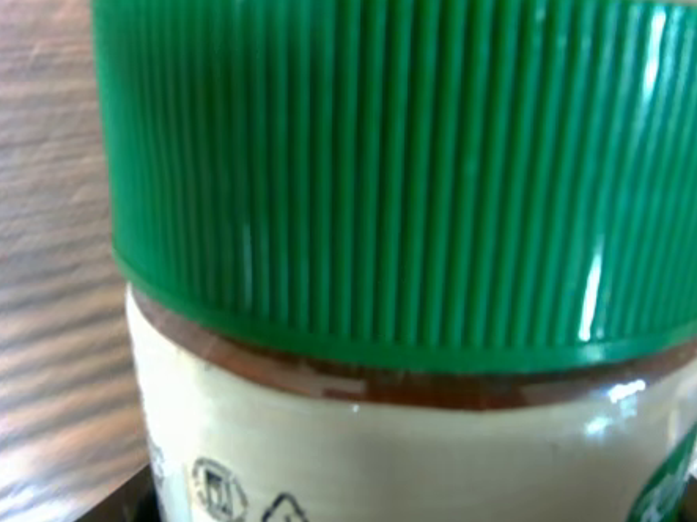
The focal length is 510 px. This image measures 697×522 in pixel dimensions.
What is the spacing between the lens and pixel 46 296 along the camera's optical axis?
0.296ft

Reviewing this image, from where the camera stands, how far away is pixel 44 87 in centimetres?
8.5

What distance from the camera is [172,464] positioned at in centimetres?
6.3

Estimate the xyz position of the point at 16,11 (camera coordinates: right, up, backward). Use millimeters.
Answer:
(-49, 37, -82)

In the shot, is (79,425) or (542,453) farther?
(79,425)

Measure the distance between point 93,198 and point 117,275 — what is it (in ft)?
0.044

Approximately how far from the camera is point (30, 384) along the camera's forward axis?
0.302 ft

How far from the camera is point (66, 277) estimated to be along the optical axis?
9.1 centimetres

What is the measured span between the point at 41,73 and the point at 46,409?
0.055 m

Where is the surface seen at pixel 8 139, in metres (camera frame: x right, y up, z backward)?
(-0.052, 0.019, -0.085)

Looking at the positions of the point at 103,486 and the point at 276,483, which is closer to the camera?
the point at 276,483

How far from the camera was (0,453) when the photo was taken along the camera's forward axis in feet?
0.304

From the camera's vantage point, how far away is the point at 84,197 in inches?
3.51

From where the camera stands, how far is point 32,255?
89 mm

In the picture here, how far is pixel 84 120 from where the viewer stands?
0.087 metres

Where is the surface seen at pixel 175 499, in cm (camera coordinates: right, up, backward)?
(-2.0, -2.9, -6.4)

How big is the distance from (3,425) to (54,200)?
0.039 m
